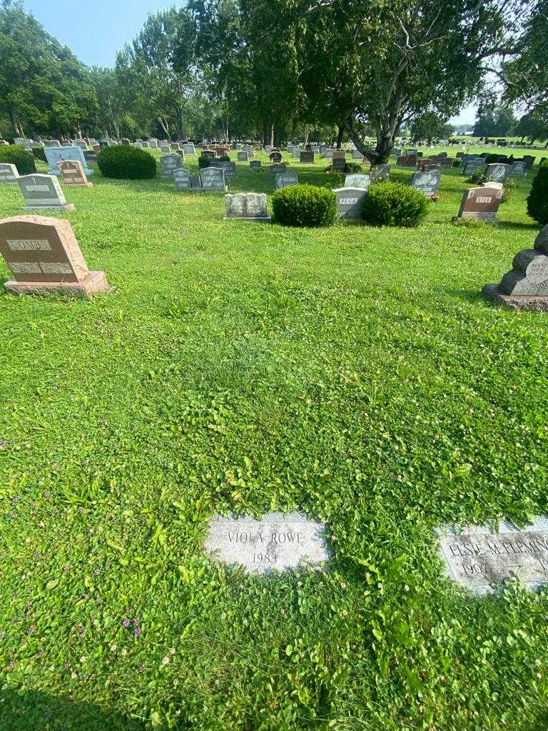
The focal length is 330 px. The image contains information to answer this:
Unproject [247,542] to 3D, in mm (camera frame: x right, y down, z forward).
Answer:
(-202, 1333, 2459)

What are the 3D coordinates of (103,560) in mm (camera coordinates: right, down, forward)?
(-1211, 1384, 2318)

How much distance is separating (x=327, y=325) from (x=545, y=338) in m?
2.92

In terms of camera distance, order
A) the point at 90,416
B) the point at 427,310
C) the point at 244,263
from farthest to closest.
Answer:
the point at 244,263, the point at 427,310, the point at 90,416

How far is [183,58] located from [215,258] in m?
31.4

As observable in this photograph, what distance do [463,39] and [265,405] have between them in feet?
69.2

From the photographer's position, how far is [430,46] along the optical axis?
14859mm

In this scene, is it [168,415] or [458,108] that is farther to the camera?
[458,108]

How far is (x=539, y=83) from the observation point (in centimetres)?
1473

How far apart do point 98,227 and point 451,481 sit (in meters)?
10.5

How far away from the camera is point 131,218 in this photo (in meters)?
10.4

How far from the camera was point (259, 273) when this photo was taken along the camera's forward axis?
642cm

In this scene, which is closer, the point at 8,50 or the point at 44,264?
the point at 44,264

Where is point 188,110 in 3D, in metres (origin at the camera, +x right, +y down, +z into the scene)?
(-14.81, -43.95, 56.12)

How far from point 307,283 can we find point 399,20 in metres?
14.9

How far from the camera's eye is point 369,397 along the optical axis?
3566mm

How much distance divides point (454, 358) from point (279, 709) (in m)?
3.83

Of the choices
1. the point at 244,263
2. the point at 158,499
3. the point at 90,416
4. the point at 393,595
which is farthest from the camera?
the point at 244,263

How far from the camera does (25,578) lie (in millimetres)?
2215

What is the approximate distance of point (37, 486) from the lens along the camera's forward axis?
2768 millimetres

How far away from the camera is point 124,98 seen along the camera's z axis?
5369 cm

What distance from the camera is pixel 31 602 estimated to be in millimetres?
2104

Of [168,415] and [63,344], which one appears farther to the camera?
[63,344]
